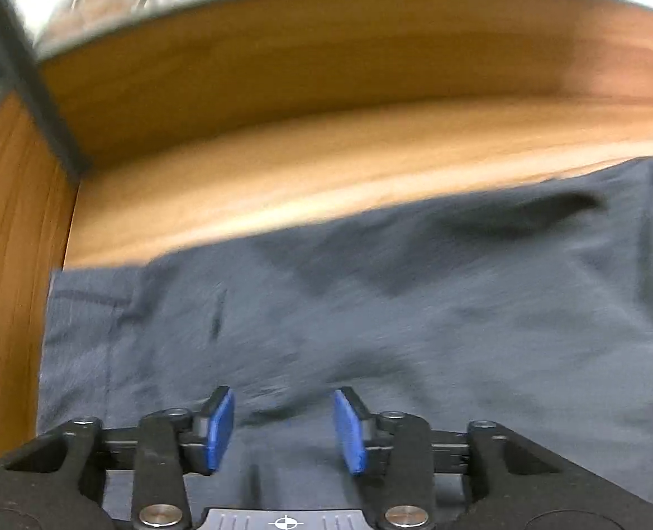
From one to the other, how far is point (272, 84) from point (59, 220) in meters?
0.211

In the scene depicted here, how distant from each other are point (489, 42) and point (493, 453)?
37.2cm

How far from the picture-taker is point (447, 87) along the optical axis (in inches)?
14.25

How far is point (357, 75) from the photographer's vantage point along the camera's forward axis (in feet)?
1.099

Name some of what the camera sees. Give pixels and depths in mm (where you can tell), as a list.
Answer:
- dark post [12,51]: 221 mm
- wooden table [291,173]: 327 mm
- dark grey garment [403,330]

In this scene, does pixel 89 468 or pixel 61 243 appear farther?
pixel 61 243

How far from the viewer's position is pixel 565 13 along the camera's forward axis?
0.307 m

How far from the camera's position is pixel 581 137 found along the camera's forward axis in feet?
1.173

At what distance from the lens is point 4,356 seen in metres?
0.188

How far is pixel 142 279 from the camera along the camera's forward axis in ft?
0.717

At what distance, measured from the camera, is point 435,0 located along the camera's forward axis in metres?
0.288

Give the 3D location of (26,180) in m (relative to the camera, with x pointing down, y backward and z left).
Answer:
(-0.067, -0.245, 0.222)

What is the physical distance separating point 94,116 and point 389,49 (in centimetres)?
25.9

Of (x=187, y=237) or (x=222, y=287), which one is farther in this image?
(x=187, y=237)

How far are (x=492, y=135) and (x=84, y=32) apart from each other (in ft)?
1.192

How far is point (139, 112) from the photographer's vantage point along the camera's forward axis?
1.015 ft

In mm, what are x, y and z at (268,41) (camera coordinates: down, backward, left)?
(-178, -291, 42)

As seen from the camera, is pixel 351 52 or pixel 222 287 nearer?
pixel 222 287
